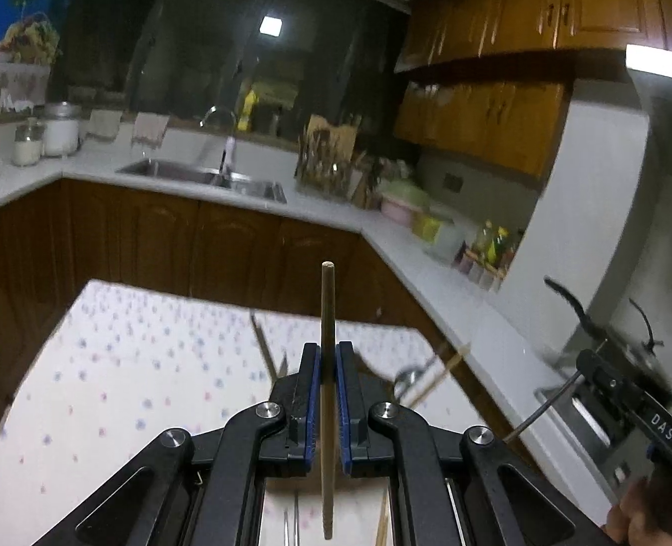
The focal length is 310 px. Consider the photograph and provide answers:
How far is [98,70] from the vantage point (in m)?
1.203

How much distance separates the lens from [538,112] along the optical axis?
2.550ft

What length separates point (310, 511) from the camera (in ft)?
0.934

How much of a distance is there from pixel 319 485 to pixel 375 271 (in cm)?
91.3

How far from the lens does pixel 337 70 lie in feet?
5.380

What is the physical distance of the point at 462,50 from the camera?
3.292 feet

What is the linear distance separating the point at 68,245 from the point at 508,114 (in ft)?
6.392

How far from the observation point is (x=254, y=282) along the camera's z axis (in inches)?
53.66

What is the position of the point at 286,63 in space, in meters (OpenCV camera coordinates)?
(-0.288, -1.278, 1.552)

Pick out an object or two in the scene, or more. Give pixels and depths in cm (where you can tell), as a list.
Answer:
- sink (209,177): 142.2 cm
- white L-shaped counter (339,209)
- dotted white cloth (139,370): 37.8 cm
- utensil rack (329,159): 154.1 cm
- pan (642,349)
- metal utensil (409,377): 34.2 cm

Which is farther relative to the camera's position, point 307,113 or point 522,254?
point 307,113

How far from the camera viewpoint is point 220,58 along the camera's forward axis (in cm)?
143.6

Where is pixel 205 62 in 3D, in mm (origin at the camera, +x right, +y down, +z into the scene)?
(-776, -1273, 1424)

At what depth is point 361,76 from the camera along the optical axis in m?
1.686

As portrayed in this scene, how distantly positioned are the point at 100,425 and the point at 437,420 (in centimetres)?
52.8

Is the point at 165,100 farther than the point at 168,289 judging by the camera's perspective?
Yes

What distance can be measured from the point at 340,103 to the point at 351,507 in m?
1.962

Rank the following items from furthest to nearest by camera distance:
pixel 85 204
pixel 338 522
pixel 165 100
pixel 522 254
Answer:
pixel 165 100 > pixel 85 204 > pixel 522 254 > pixel 338 522
